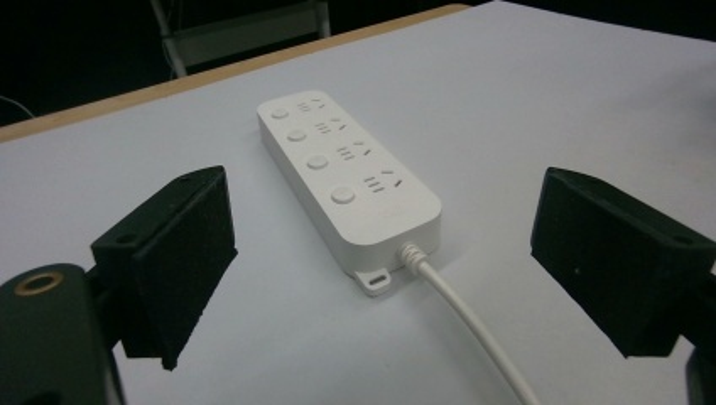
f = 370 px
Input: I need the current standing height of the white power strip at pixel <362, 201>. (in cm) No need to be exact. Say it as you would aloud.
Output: three centimetres
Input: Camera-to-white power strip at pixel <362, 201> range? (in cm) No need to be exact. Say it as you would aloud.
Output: twenty-three centimetres
